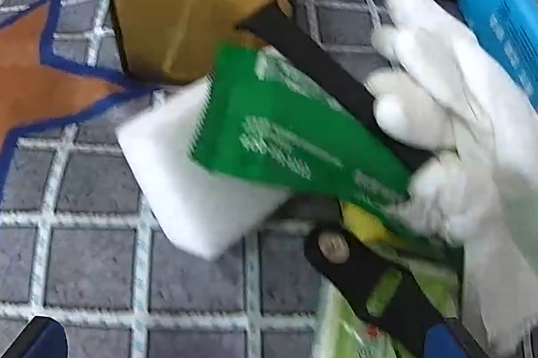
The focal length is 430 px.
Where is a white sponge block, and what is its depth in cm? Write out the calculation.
Position in the image: (205, 213)
Edge pixels: (151, 109), (244, 234)
Apparent size = √((244 − 151)² + (234 − 109)²) = 156 px
True size ≈ 5.3 cm
Distance = focal length × true size / apparent size = 430 × 5.3 / 156 = 14.6 cm
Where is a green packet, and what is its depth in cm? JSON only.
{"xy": [272, 128], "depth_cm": 13.3}
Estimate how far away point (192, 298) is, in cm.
16.0
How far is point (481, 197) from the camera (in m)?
0.141
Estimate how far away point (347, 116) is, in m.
0.151
